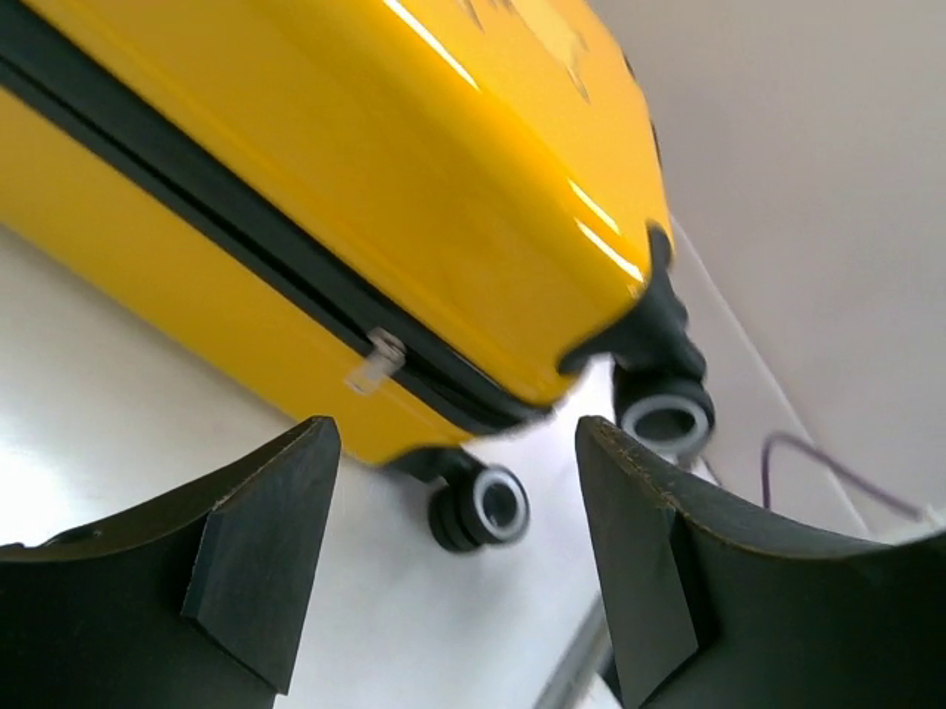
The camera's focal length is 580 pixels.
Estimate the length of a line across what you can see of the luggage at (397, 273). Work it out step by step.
Real size ≈ 30.1 cm
Opposite edges: (79, 273), (664, 273)
Apparent size = 664 - 79 = 585 px
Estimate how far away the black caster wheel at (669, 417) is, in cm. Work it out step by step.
Real size ≈ 5.5 cm
Opposite edges: (615, 410), (715, 424)
Apparent size = √((715 - 615)² + (424 - 410)²) = 101 px
Distance from the camera = focal length × real size / apparent size = 580 × 5.5 / 101 = 31.6 cm
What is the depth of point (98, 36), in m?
0.208
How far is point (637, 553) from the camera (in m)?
0.094
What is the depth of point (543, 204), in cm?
23.8
